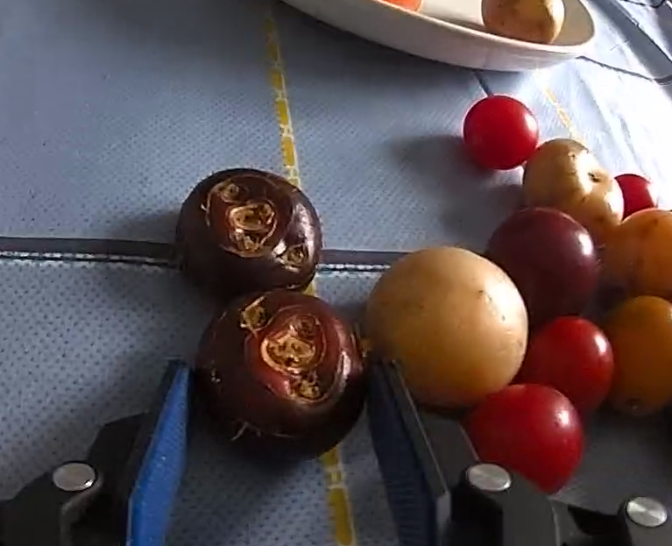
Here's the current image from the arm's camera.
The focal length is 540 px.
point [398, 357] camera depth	5.2 inches
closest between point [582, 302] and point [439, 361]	Point [439, 361]
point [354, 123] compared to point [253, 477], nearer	Point [253, 477]
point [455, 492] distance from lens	3.3 inches
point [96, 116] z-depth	6.8 inches
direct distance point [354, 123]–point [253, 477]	5.6 inches
